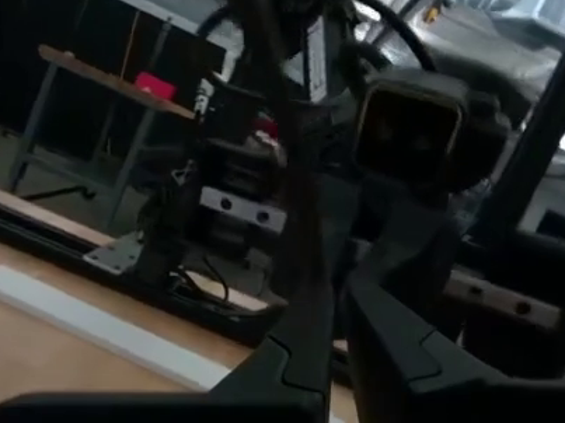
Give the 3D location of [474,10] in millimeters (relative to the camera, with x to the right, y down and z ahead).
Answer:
(1446, -1513, 3401)

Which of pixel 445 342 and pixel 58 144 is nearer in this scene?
pixel 445 342

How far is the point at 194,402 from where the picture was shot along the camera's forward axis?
35mm

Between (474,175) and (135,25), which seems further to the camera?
(135,25)

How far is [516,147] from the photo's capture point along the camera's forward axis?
525 millimetres

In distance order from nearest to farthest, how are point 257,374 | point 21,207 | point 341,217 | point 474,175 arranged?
1. point 257,374
2. point 341,217
3. point 474,175
4. point 21,207

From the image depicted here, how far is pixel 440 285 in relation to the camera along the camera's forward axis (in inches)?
7.51

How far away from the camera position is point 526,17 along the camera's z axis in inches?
124.26

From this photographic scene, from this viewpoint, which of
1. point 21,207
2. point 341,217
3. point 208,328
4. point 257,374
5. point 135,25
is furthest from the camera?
point 135,25

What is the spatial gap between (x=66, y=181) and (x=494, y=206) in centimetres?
334.0

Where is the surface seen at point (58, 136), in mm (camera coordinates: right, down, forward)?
(-1633, -545, 3339)

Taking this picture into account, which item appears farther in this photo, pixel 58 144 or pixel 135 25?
pixel 135 25

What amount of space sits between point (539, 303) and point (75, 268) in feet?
1.639

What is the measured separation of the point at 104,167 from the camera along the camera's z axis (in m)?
3.336

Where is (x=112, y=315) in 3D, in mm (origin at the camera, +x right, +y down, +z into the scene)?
(-178, 110, 477)

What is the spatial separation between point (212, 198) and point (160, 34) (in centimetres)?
434.1

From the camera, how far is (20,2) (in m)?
4.042

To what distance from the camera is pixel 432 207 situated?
0.633ft

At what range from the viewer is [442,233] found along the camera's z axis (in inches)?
7.25

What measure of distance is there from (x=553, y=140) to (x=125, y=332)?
51.3 centimetres

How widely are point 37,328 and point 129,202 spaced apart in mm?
2927

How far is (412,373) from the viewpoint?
2.43 inches

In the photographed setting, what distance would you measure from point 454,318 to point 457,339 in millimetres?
11
